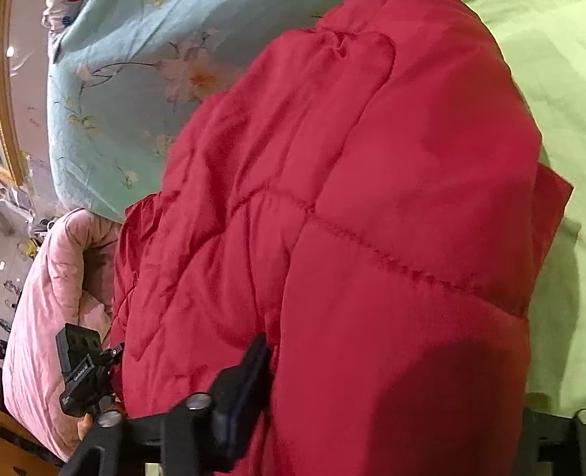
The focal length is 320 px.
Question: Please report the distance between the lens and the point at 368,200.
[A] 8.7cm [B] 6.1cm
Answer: A

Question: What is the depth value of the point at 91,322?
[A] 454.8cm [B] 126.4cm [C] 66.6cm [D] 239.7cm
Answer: C

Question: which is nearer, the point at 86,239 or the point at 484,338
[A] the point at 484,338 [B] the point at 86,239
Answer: A

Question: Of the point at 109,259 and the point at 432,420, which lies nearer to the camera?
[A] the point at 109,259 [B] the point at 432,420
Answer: B

